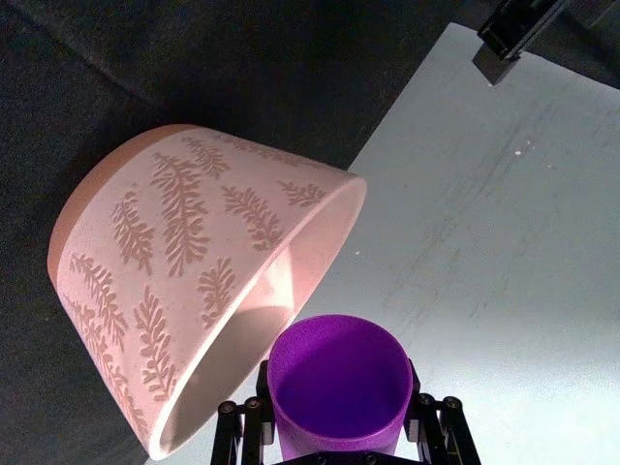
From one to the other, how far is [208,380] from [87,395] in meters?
0.110

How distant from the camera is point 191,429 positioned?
6.40 inches

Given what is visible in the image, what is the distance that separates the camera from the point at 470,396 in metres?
0.680

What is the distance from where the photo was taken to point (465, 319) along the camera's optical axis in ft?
2.279

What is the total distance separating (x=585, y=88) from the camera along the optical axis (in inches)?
27.57

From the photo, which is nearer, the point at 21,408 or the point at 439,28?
the point at 21,408

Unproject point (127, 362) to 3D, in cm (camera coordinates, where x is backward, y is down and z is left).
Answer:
(-11.2, 3.8, 5.4)

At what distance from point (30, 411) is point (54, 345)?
52mm

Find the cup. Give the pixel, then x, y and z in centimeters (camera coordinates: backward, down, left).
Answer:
[338, 379], at (-16.4, 6.3, -1.3)

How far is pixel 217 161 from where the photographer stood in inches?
5.16

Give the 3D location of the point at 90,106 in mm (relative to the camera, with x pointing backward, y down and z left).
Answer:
(-120, -41, 70)

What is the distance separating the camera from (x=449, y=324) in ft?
2.291

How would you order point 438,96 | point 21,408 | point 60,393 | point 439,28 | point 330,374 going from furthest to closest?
point 438,96 → point 439,28 → point 60,393 → point 21,408 → point 330,374

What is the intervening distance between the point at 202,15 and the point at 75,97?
54 mm

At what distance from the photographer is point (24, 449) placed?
22.3cm

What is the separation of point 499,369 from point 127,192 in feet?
2.387

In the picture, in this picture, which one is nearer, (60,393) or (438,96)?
(60,393)

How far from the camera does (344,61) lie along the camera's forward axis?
0.870ft
